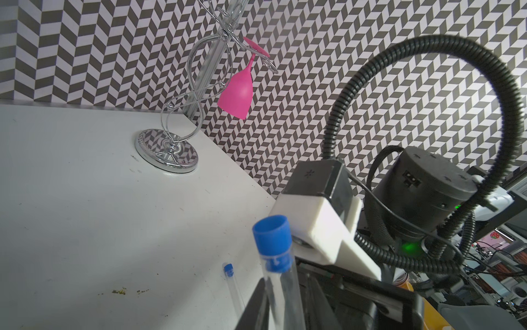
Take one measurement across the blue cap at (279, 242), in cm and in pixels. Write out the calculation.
Physical size ~ 1.3 cm
Edge pixels: (257, 248), (292, 240)
Size in the image = sqrt((292 - 257)**2 + (248 - 240)**2) = 36 px
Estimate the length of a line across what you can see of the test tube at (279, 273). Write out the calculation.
Physical size ~ 1.3 cm
Edge pixels: (264, 276), (296, 271)
Size in the image = sqrt((296 - 264)**2 + (276 - 271)**2) = 32 px
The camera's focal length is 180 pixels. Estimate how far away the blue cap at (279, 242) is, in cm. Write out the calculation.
Distance = focal length * physical size / size in the image = 180 * 1.3 / 36 = 6.5 cm
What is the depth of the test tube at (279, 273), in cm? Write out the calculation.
Distance = focal length * physical size / size in the image = 180 * 1.3 / 32 = 7.3 cm
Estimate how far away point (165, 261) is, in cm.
30.9
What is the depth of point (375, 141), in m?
0.61
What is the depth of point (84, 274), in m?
0.24
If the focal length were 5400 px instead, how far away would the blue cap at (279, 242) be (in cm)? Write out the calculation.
Distance = focal length * physical size / size in the image = 5400 * 1.3 / 36 = 195.0 cm
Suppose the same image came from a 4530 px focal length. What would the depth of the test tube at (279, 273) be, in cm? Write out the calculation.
Distance = focal length * physical size / size in the image = 4530 * 1.3 / 32 = 184.0 cm
